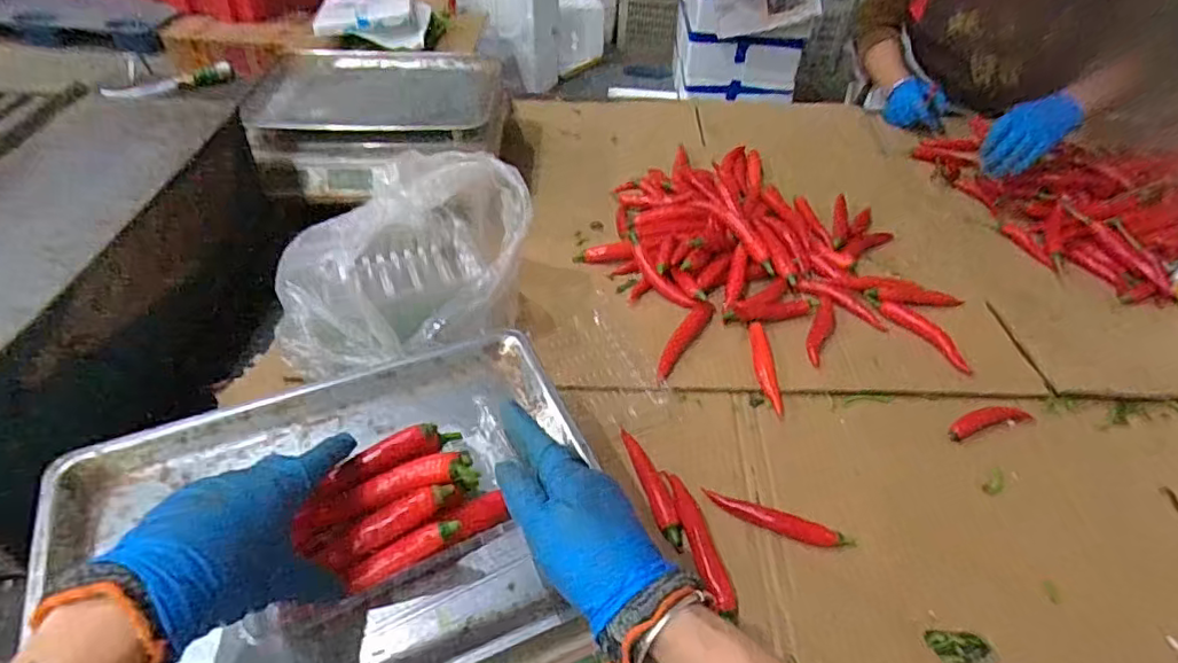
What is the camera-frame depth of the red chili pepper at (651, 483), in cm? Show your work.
Opposite edges: (628, 431), (678, 552)
Actual size across the line of sight: about 11.6 cm
Size in pixels = sqrt((678 - 628)^2 + (552 - 431)^2) = 131 px
Focal length: about 650 px
Distance = focal length * actual size / size in pixels = 650 * 11.6 / 131 = 57.6 cm
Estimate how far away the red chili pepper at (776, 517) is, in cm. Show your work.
Opposite edges: (703, 493), (851, 542)
Actual size across the line of sight: about 13.3 cm
Size in pixels = sqrt((851 - 703)^2 + (542 - 493)^2) = 156 px
Distance = focal length * actual size / size in pixels = 650 * 13.3 / 156 = 55.4 cm
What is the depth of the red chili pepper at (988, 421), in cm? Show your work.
Opposite edges: (949, 436), (1028, 412)
Actual size across the line of sight: about 8.1 cm
Size in pixels = sqrt((1028 - 949)^2 + (436 - 412)^2) = 83 px
Distance = focal length * actual size / size in pixels = 650 * 8.1 / 83 = 63.4 cm
